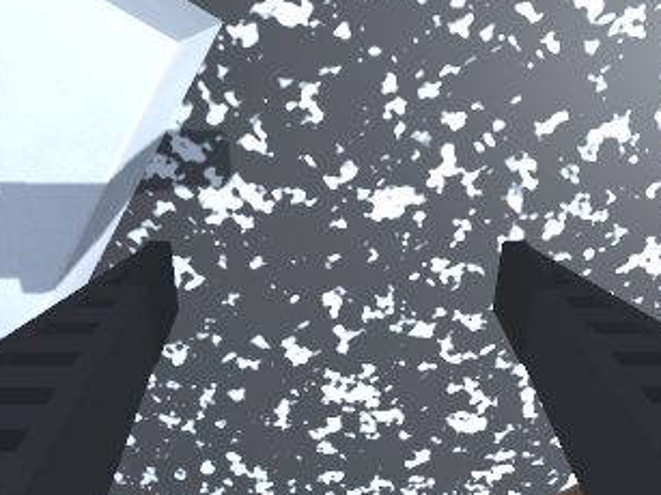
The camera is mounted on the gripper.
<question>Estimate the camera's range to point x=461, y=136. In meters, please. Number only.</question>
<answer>0.159</answer>
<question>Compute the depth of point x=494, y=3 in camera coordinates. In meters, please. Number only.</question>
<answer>0.138</answer>
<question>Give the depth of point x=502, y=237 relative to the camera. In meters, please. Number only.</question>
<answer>0.178</answer>
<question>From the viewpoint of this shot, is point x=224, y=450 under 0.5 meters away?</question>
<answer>yep</answer>
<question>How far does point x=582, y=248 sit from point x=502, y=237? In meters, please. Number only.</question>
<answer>0.028</answer>
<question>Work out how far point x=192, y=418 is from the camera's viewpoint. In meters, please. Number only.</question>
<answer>0.218</answer>
